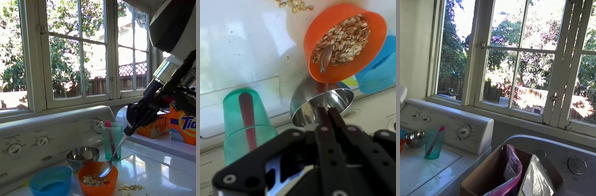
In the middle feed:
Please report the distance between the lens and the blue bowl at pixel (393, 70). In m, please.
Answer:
0.410 meters
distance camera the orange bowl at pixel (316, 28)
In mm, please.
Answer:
254 millimeters
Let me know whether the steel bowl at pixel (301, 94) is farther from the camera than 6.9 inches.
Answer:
yes
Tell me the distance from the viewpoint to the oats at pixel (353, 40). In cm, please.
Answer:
30.0 centimeters
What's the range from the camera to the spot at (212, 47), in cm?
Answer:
25.1 centimeters
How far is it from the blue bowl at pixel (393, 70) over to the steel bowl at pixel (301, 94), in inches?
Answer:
8.1 inches
